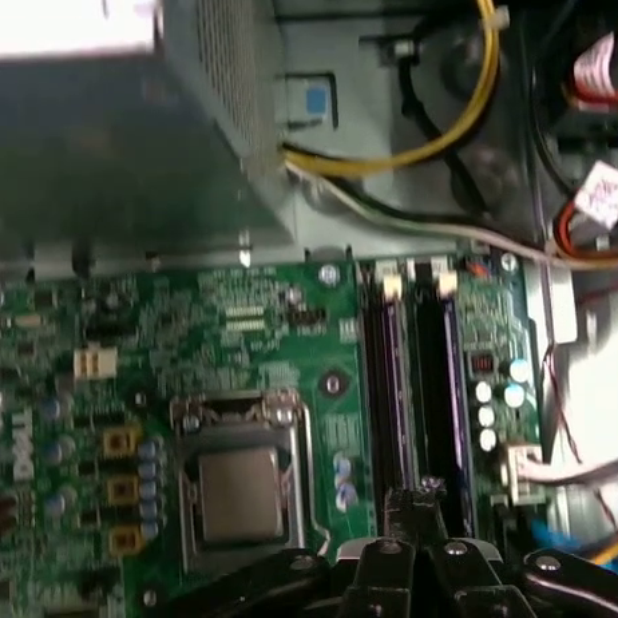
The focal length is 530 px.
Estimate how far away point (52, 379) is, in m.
0.206
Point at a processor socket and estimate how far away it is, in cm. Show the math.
Location: (237, 491)
Edge pixels: (237, 450), (244, 542)
Span in pixels = √((244 − 237)² + (542 − 450)²) = 92 px
Actual span ≈ 3.4 cm
Distance from the camera = focal length × actual span ÷ span in pixels = 530 × 3.4 ÷ 92 = 19.6 cm
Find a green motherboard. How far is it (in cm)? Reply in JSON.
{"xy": [115, 364], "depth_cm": 20.7}
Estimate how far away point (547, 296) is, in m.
0.222
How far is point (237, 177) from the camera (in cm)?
13.1
